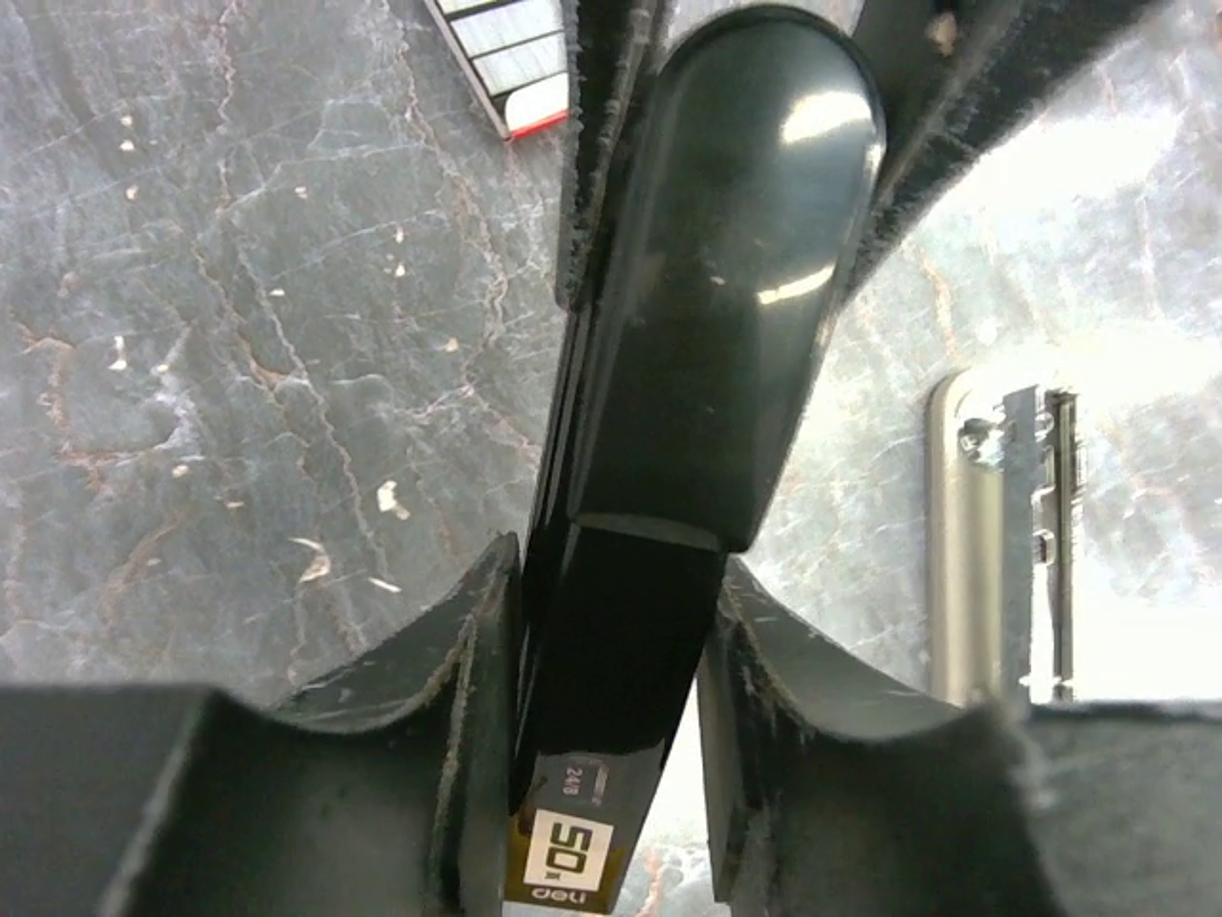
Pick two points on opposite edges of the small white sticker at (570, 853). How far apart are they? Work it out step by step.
Physical size ≈ 1.2 cm
Endpoints: (531, 846), (604, 860)
Size in the image = √((604 − 531)² + (860 − 846)²) = 74 px
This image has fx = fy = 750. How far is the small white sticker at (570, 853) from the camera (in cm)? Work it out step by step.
Depth = focal length × physical size ÷ size in the image = 750 × 1.2 ÷ 74 = 12.2 cm
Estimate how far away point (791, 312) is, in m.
0.084
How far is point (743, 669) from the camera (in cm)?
9.2
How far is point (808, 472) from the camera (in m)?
0.231
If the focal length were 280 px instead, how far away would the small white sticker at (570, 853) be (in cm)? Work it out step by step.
Depth = focal length × physical size ÷ size in the image = 280 × 1.2 ÷ 74 = 4.5 cm
